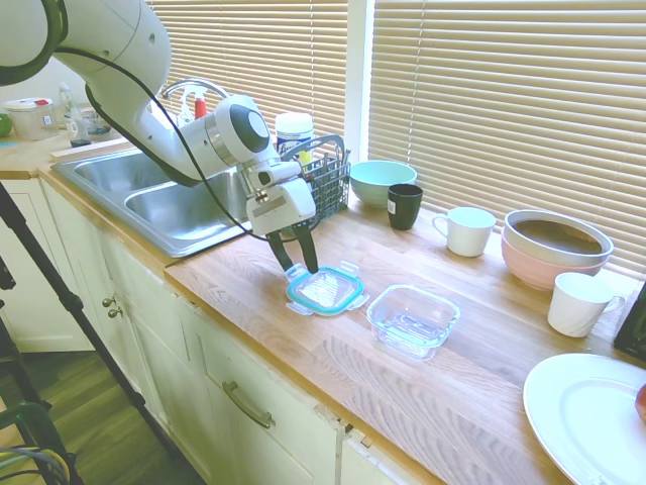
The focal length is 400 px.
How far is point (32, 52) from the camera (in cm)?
29.4
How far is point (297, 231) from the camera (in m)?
0.722
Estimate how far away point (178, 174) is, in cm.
65.5
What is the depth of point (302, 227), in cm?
72.0
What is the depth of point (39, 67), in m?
0.308
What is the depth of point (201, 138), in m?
0.630
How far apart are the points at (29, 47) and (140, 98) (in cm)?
18.8
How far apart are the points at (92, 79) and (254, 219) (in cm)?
42.3
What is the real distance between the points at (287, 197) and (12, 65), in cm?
43.2
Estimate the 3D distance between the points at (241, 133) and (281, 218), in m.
0.176
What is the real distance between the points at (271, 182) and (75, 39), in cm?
35.1
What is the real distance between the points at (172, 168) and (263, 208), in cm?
19.3
